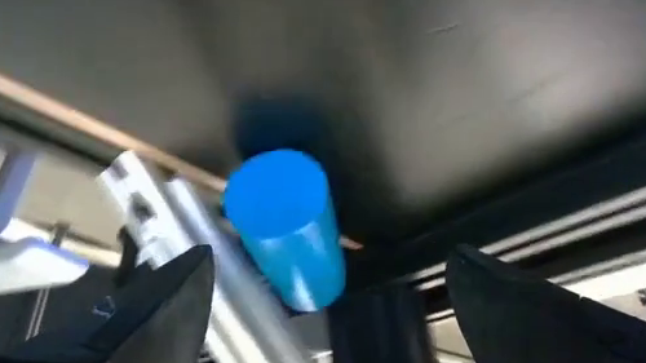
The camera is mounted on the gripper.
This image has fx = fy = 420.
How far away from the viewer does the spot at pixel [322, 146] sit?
Close to 14.2 centimeters.
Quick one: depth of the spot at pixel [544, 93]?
Roughly 12.9 centimeters from the viewpoint.
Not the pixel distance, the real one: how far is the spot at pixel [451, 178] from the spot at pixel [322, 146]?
Somewhere around 5.4 centimeters.
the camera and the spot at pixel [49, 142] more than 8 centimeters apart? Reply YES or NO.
YES
